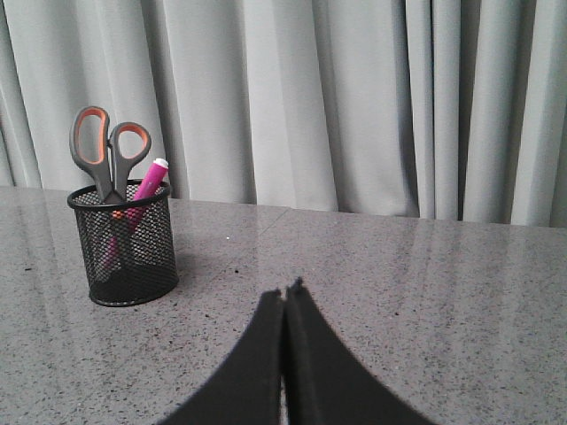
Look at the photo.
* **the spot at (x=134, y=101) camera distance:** 69.3 centimetres
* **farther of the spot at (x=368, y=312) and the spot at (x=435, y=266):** The spot at (x=435, y=266)
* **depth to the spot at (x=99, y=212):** 37.9 centimetres
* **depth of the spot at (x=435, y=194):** 61.3 centimetres
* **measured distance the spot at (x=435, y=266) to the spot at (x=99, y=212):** 33.4 centimetres
